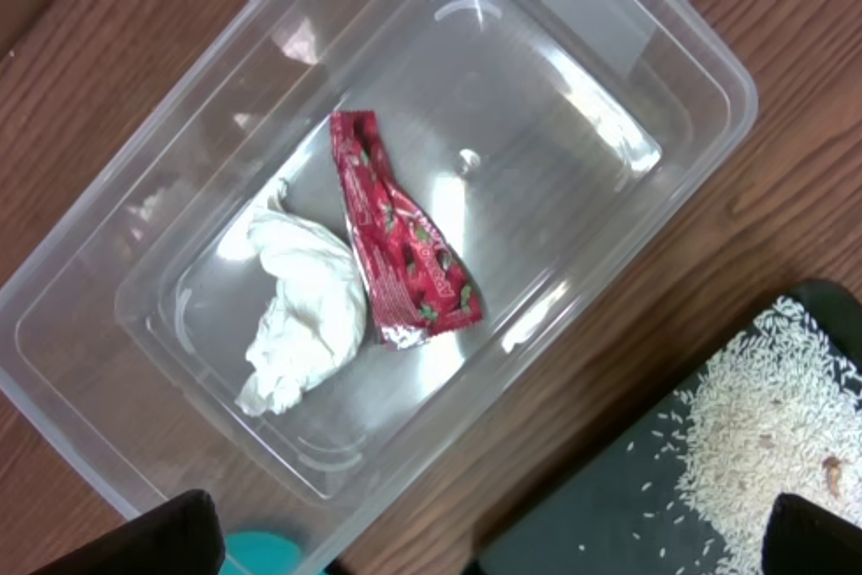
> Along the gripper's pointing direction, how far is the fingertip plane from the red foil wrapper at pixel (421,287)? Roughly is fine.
22 centimeters
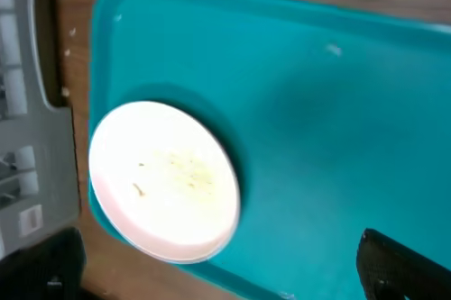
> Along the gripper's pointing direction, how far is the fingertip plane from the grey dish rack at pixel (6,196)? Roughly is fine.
19 centimeters
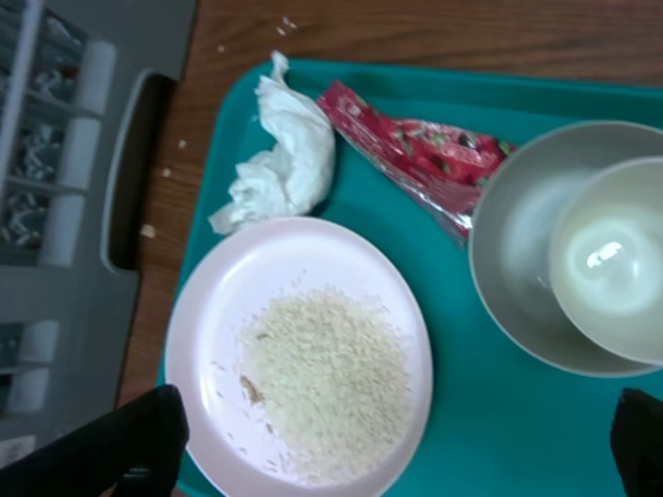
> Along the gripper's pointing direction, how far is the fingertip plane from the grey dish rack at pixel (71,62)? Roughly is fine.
24 centimeters
